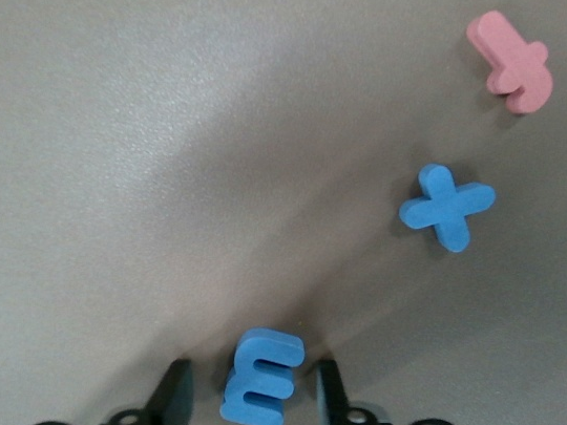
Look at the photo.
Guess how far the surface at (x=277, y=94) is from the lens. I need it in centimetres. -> Its depth is about 13.5 centimetres.
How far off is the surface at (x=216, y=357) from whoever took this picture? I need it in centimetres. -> About 15.2 centimetres from the camera.
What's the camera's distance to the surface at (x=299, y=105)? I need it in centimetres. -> Depth: 13.6 centimetres.
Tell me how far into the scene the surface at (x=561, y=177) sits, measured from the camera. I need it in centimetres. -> It's about 14.2 centimetres away.
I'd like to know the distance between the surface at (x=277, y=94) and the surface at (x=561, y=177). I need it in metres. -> About 0.102 metres apart.
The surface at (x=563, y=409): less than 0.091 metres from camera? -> nope
